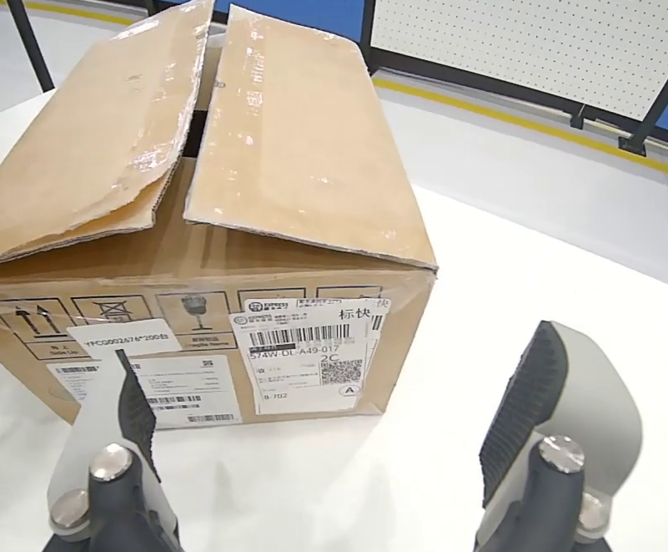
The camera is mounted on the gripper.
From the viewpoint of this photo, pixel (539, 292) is 42 cm away.
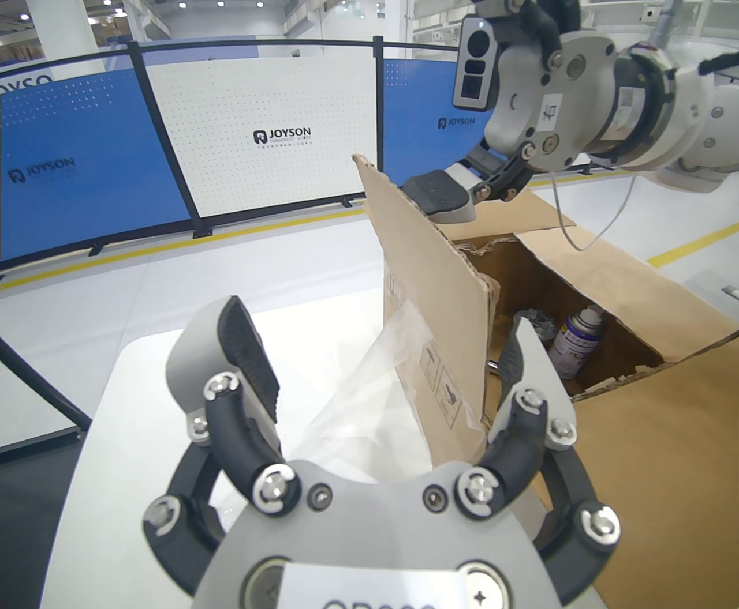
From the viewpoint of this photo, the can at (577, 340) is 33 cm away.
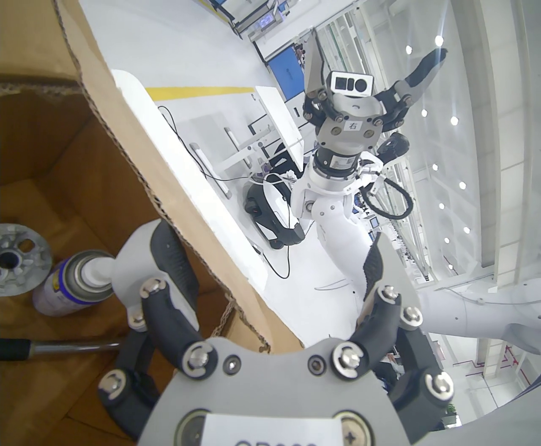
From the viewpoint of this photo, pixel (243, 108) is 290 cm away.
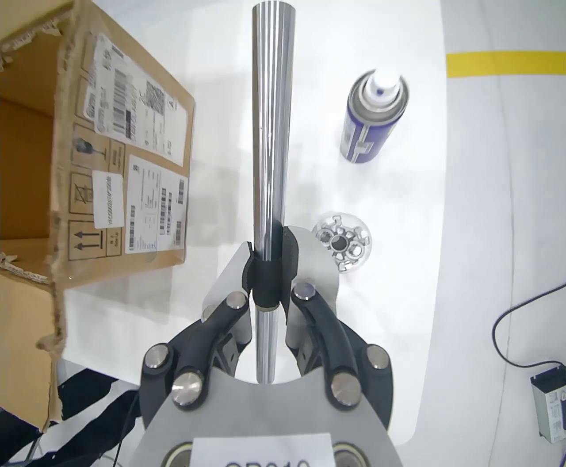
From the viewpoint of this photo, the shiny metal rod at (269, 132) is 9 cm away.
